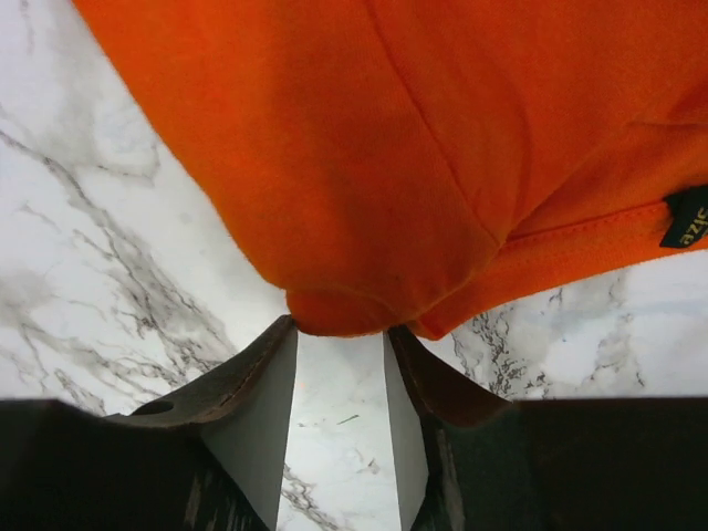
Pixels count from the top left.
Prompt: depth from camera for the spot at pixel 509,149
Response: around 3.8 inches

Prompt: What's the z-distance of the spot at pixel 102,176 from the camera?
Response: around 5.4 inches

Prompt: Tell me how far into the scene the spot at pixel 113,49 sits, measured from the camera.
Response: around 3.6 inches

